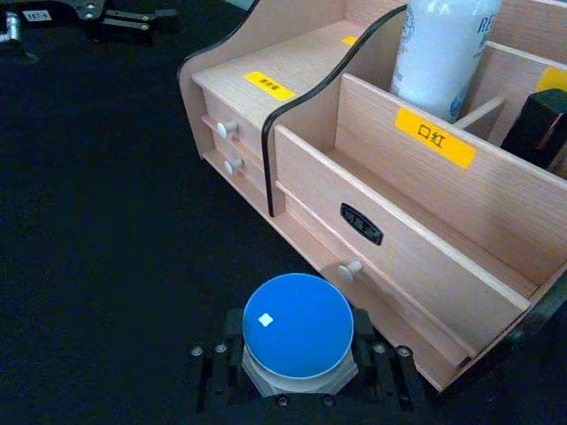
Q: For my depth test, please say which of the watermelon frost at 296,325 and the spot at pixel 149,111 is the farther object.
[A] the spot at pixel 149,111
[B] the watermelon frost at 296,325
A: [A] the spot at pixel 149,111
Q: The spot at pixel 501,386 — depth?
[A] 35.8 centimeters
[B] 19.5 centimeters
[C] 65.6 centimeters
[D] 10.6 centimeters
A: [B] 19.5 centimeters
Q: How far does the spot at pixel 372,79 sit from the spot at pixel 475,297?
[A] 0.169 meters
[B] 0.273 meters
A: [A] 0.169 meters
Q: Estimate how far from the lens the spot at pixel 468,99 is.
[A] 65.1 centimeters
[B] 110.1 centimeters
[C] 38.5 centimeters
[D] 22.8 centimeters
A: [D] 22.8 centimeters
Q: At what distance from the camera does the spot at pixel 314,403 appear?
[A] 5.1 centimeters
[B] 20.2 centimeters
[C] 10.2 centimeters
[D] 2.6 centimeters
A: [C] 10.2 centimeters
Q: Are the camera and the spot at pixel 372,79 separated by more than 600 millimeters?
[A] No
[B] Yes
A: [A] No
